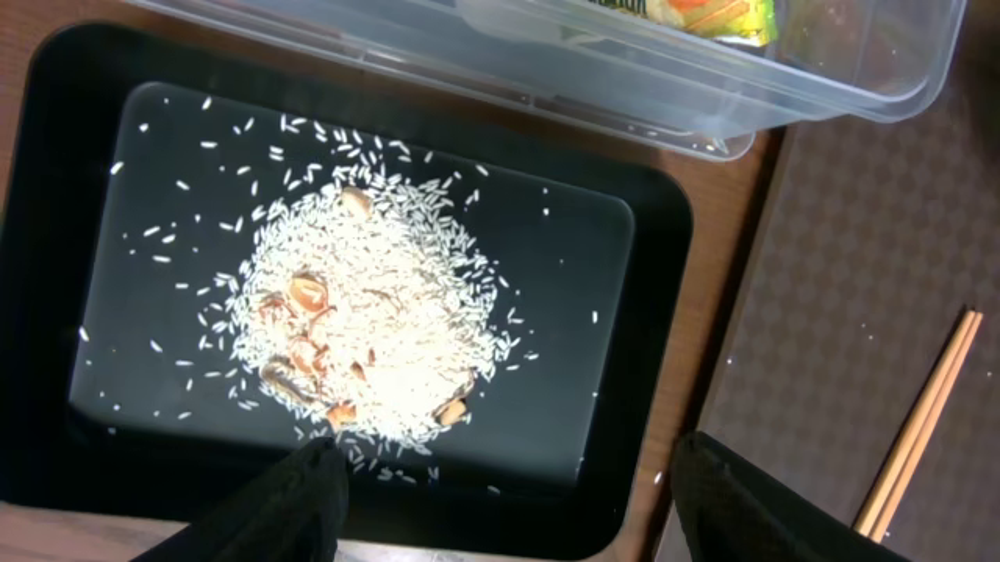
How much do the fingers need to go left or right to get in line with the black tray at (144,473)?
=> left 16.3 centimetres
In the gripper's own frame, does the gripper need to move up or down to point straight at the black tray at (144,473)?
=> down
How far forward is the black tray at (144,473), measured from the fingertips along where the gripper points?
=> about 9.5 centimetres
